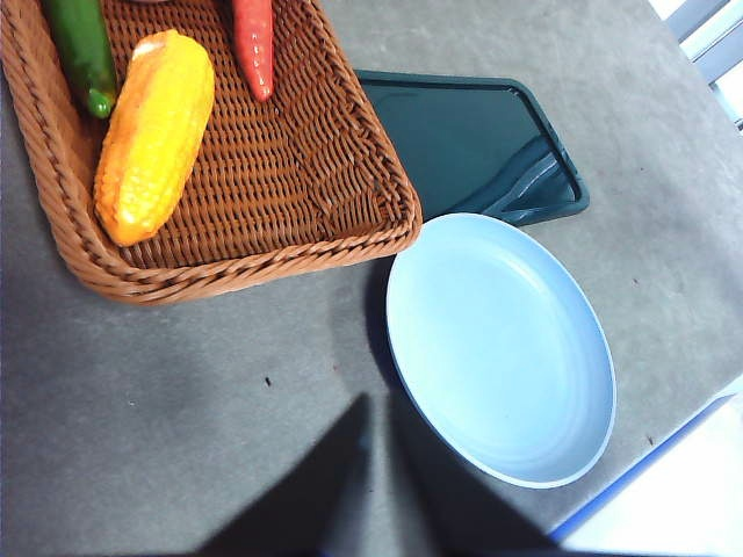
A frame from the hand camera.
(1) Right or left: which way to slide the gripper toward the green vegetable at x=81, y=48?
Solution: Left.
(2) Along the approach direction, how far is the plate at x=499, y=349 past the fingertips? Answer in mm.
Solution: Approx. 251 mm.
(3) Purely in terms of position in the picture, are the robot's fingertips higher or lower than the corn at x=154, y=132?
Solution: Lower.
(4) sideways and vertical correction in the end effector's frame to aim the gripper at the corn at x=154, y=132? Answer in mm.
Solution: Left by 118 mm / up by 46 mm.
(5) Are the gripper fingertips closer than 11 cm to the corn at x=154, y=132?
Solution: No.
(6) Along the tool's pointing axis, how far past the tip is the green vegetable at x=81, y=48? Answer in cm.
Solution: Approx. 22.4 cm.
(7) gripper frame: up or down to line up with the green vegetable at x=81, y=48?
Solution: Up.
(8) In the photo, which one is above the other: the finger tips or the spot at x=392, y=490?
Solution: The finger tips.
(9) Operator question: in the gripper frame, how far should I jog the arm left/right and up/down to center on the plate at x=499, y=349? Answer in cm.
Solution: Right by 8.9 cm / down by 11.9 cm.
